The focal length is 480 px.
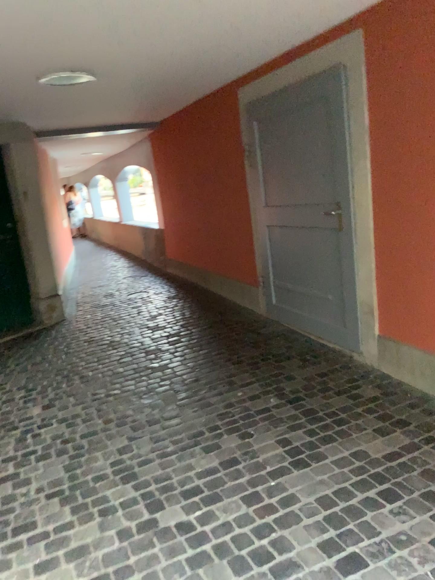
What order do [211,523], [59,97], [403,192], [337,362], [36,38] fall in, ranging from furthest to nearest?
[59,97] → [337,362] → [403,192] → [36,38] → [211,523]

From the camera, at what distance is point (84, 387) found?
3412mm

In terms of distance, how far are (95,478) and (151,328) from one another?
228cm

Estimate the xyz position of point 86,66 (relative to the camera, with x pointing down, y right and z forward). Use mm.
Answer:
(-1356, -811, 2994)

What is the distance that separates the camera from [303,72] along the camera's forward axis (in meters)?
3.27

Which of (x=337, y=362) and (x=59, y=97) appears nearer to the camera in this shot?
(x=337, y=362)

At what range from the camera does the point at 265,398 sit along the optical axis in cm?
295

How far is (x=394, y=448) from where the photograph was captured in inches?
91.3

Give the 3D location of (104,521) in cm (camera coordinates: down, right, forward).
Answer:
(100, -47, 204)

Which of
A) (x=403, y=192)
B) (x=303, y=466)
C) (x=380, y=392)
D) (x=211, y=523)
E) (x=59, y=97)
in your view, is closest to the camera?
(x=211, y=523)

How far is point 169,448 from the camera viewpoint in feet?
8.26

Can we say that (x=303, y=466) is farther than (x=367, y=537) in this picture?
Yes

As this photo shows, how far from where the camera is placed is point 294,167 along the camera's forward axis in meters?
3.62

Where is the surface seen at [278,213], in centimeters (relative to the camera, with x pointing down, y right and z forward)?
(-58, 51, 398)

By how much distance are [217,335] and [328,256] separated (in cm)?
126

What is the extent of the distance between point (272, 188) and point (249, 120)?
627 mm

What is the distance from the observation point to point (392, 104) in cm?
265

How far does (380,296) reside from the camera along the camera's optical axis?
3035 mm

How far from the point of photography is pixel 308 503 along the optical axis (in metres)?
2.01

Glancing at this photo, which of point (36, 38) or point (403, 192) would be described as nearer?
point (36, 38)

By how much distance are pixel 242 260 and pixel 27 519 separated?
3189mm

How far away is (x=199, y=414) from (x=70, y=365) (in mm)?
1504

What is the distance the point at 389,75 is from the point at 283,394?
193 cm
